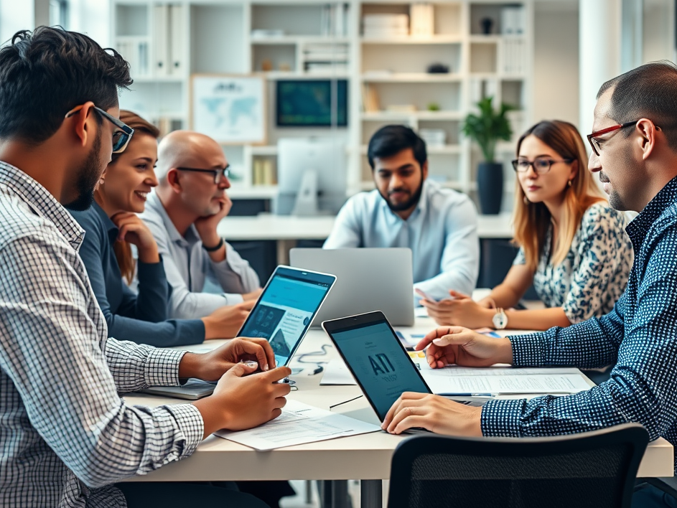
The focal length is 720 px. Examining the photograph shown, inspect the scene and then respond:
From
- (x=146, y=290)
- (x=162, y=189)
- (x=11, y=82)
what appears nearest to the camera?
(x=11, y=82)

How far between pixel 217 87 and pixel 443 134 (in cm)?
247

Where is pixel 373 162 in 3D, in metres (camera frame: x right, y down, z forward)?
(0.15, -0.39, 3.08)

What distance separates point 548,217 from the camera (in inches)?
97.2

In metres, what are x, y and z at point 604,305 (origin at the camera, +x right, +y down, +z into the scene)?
(0.79, 0.15, 2.14)

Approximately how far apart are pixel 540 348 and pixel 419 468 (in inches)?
30.2

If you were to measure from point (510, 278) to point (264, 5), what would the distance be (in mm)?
6093

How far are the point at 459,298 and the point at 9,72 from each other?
4.47ft

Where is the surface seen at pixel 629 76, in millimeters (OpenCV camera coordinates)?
(557, -340, 1366)

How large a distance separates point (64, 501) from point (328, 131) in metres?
7.00

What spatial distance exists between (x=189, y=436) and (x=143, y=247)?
107 centimetres

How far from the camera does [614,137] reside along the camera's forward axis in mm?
1361

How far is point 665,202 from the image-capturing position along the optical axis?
1322 mm

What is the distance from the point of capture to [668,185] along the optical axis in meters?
1.32

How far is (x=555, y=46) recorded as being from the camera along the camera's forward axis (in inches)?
316

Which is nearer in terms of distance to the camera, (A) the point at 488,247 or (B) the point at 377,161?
(B) the point at 377,161

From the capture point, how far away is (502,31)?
7.57m

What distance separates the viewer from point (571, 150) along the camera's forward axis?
2.37m

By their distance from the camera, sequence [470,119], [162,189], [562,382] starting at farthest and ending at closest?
1. [470,119]
2. [162,189]
3. [562,382]

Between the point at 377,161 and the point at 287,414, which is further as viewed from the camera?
the point at 377,161

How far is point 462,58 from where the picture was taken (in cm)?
756

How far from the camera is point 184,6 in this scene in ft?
24.7

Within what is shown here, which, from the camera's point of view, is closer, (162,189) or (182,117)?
(162,189)
